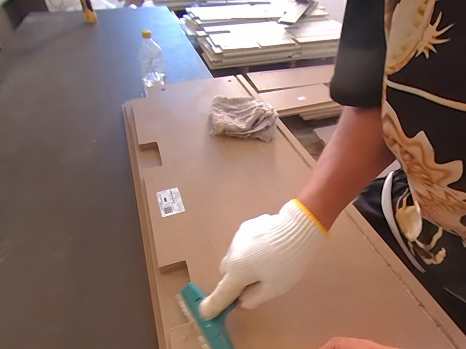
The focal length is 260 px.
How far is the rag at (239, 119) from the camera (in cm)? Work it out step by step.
Edge pixels: (209, 113), (276, 122)
Real span ≈ 16.7 cm
Apparent span = √((276 - 209)² + (122 - 113)²) = 68 px
Distance = focal length × real span / apparent span = 260 × 16.7 / 68 = 63.9 cm
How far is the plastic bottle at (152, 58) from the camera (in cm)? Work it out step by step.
Edge pixels: (147, 29), (152, 86)
Real span ≈ 20.6 cm
Apparent span = √((152 - 147)² + (86 - 29)²) = 57 px
Distance = focal length × real span / apparent span = 260 × 20.6 / 57 = 94.0 cm
